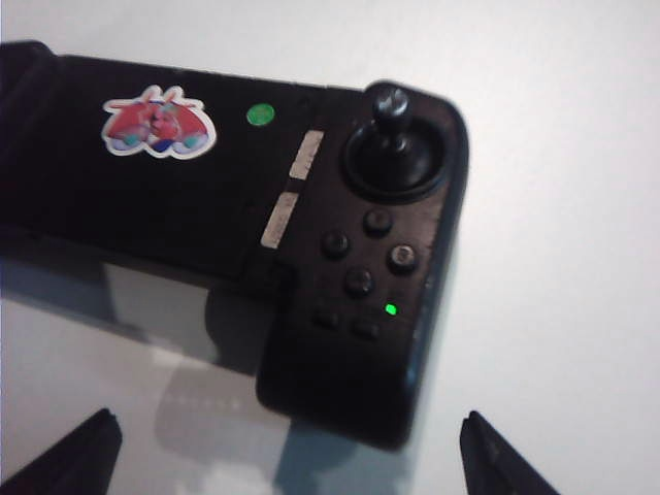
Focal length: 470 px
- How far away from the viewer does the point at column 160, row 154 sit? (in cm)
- Approximately 13.7 cm
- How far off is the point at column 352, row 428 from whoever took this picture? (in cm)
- Approximately 10.0 cm
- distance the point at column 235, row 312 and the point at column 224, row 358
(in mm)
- Approximately 16 mm
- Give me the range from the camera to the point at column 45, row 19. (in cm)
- Approximately 24.8 cm
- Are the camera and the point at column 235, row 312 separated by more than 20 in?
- No
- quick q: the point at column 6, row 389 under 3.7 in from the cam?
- No
